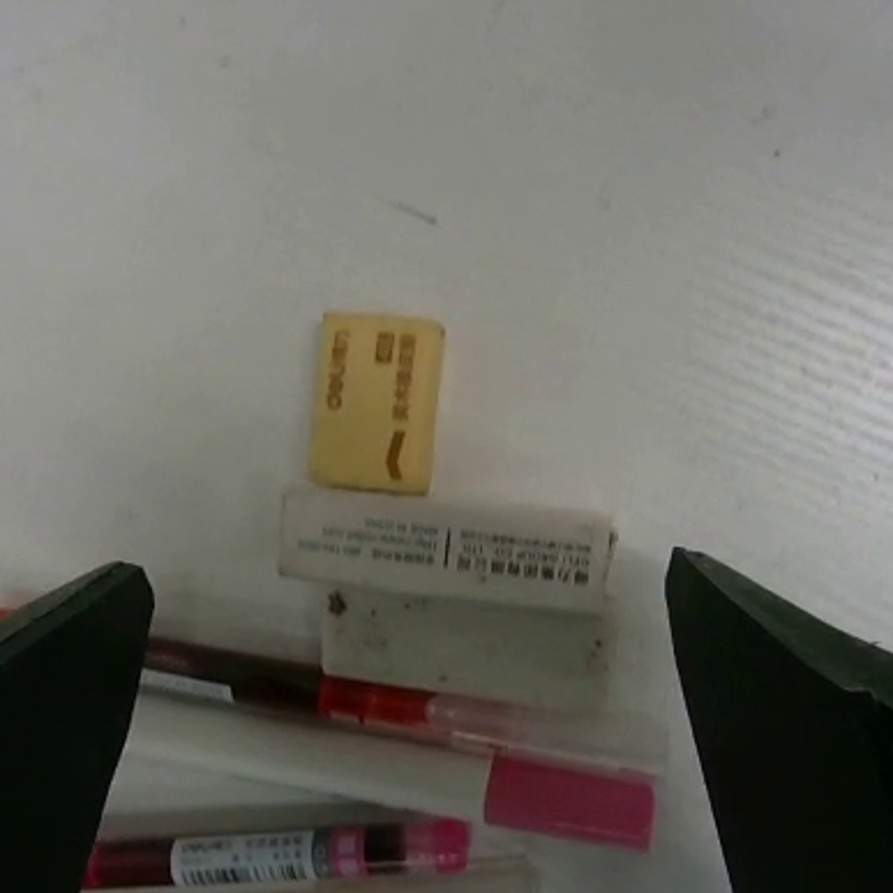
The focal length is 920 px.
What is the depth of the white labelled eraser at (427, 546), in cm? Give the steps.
Physical size: about 5.4 cm
Edge pixels: (282, 533), (608, 564)
Size in pixels = sqrt((608 - 282)^2 + (564 - 533)^2) = 327 px
Distance = focal length * physical size / size in pixels = 920 * 5.4 / 327 = 15.2 cm
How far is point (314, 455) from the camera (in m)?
0.170
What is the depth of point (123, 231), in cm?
19.0
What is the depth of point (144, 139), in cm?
18.9
